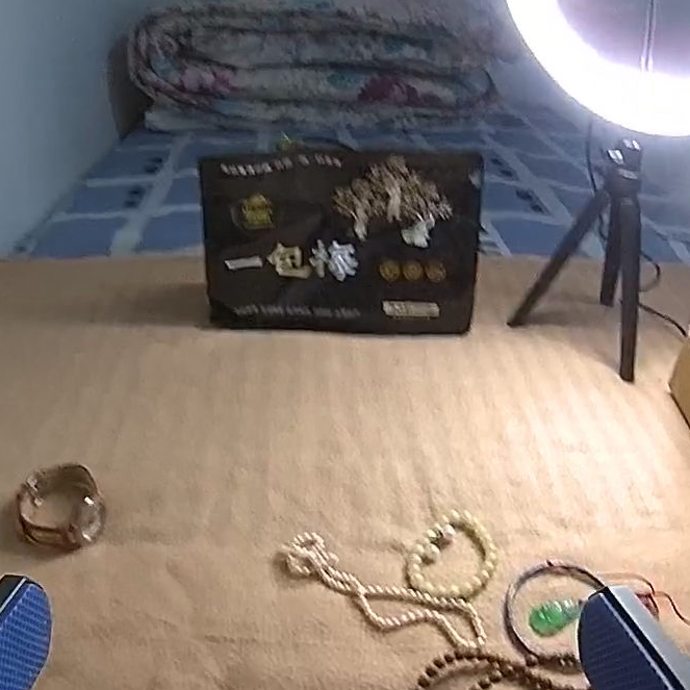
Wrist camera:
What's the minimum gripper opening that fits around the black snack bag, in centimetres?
15.5 cm
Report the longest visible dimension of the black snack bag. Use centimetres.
23.3 cm
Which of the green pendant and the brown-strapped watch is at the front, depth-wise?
The green pendant
